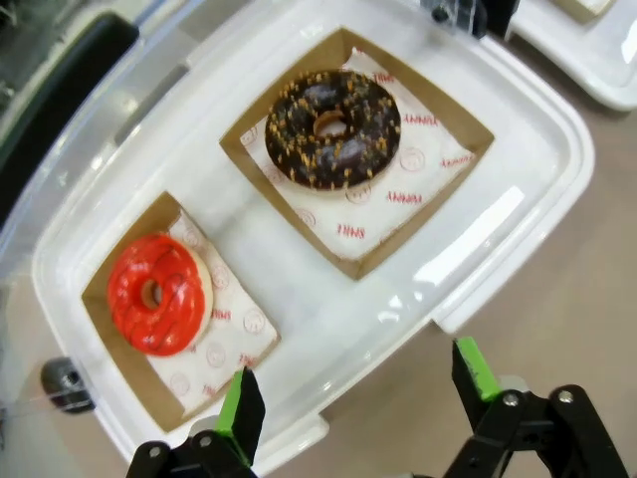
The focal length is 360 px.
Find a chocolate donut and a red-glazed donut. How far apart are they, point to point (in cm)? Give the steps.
Chocolate donut: at (343, 159), depth ~ 22.9 cm
Red-glazed donut: at (162, 323), depth ~ 23.7 cm
Offset in the image plane ~ 16.8 cm
Depth offset = 23.7 - 22.9 = 0.8 cm
Distance = sqrt(offset in the image plane**2 + depth offset**2) = sqrt(16.8**2 + 0.8**2) = 16.8 cm
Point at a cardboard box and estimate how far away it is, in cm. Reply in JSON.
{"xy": [332, 52], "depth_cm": 25.6}
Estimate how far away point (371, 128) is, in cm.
22.9
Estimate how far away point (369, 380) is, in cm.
23.4
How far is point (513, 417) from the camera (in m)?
0.076
